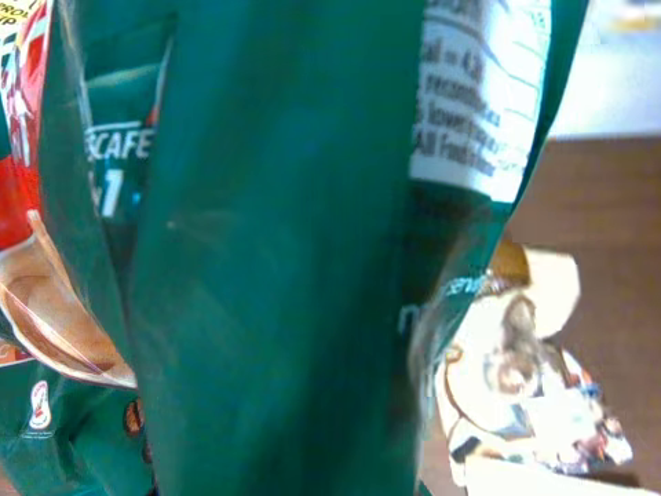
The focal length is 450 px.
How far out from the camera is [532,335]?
0.44 m

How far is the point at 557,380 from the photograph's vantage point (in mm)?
416

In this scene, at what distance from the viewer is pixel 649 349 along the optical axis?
467 millimetres

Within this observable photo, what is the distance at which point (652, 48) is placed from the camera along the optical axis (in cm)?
45.4

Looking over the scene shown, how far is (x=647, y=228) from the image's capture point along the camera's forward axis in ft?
1.71

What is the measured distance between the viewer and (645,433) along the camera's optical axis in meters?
0.43

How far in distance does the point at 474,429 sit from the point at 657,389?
0.574 feet

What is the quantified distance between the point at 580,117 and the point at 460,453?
1.328 feet

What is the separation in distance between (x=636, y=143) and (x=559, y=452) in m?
0.38

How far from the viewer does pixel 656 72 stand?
1.584 feet

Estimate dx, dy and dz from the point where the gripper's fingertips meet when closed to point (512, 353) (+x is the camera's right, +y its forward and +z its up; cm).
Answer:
(18.2, 35.0, -6.6)

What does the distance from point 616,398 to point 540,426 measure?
0.293 ft

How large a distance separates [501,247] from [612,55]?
21.5cm

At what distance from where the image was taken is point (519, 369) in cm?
43.4

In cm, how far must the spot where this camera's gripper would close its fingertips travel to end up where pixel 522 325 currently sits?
40.4

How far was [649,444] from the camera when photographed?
1.415ft

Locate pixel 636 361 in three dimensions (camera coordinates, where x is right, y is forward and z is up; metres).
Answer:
(0.297, 0.462, -0.111)

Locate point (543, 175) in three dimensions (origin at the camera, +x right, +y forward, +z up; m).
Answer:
(0.254, 0.560, 0.087)

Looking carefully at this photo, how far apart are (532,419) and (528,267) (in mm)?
139

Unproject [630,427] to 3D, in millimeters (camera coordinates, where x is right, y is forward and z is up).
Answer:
(275, 438, -166)
